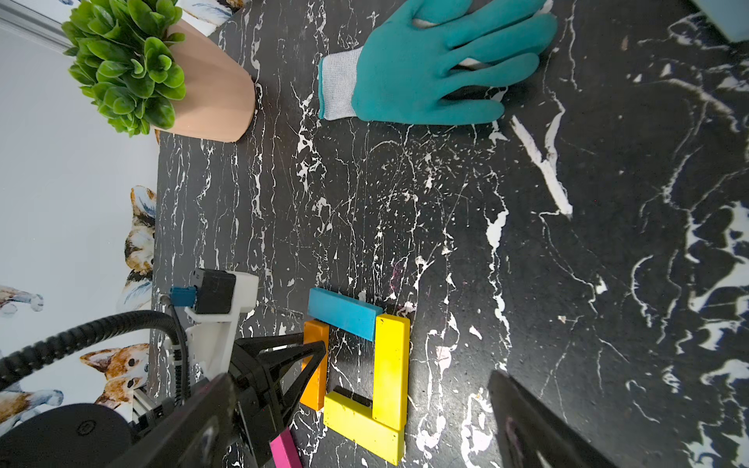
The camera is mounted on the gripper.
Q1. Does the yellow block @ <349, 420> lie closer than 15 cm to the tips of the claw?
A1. nope

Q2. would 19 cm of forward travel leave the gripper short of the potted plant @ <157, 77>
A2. yep

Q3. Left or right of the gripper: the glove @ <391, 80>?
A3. right

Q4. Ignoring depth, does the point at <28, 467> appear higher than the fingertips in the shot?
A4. nope

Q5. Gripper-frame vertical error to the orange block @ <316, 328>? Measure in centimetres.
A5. down 12.7 cm

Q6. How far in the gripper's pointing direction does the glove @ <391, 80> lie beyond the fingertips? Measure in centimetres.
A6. roughly 21.7 cm

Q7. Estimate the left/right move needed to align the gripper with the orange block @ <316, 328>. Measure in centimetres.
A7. left 5.5 cm

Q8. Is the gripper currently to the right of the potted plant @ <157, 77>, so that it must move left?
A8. yep

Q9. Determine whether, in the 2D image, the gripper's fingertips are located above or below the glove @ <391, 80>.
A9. below

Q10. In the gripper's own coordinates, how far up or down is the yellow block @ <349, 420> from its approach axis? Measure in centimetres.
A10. down 18.8 cm

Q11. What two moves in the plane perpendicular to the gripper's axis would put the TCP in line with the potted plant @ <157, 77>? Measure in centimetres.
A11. left 20.8 cm, up 10.5 cm

